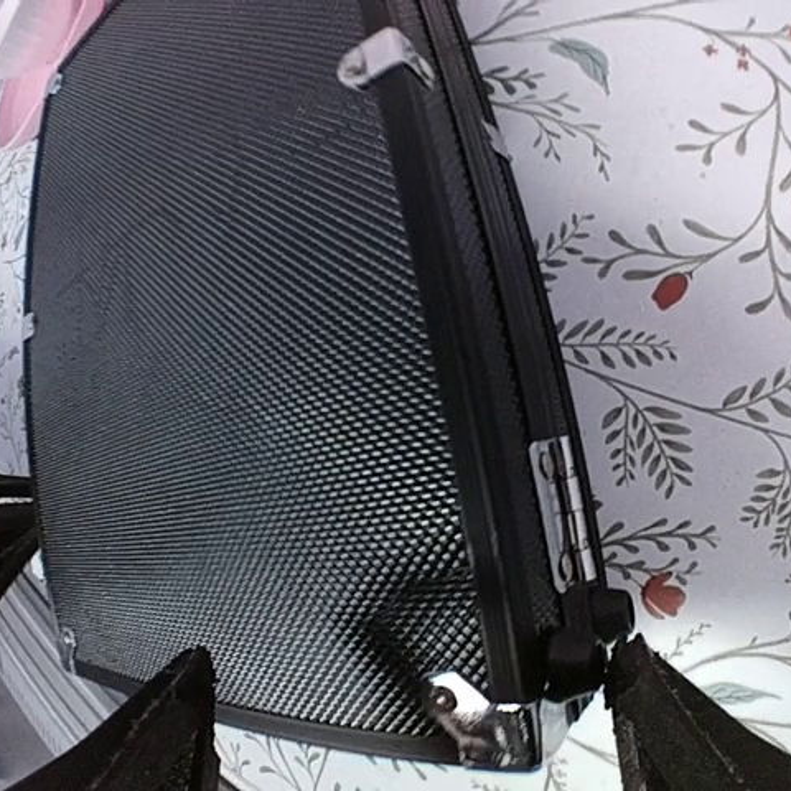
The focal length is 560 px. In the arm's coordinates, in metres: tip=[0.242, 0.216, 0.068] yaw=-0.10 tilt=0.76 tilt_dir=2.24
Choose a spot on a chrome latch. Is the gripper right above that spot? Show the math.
Chrome latch: at (386, 50)
Going straight down, the gripper lands at: (427, 670)
Error right in the image ~ -0.003 m
Error up in the image ~ 0.127 m
Image right, in the arm's axes = (cos(yaw), sin(yaw)) = (cos(-0.10), sin(-0.10)) = (0.995, -0.100)
Image up, in the arm's axes = (-sin(yaw), cos(yaw)) = (0.100, 0.995)
Move = error right * image right + error up * image up = -0.003 * (0.995, -0.100) + 0.127 * (0.100, 0.995) = (0.010, 0.127) m
Target = tip + move = (0.242, 0.216) + (0.010, 0.127) = (0.252, 0.343) m
Length of the move = sqrt(0.010**2 + 0.127**2) = 0.127 m
Lined up (within 0.02 m)? 0.127 >= 0.02, so no
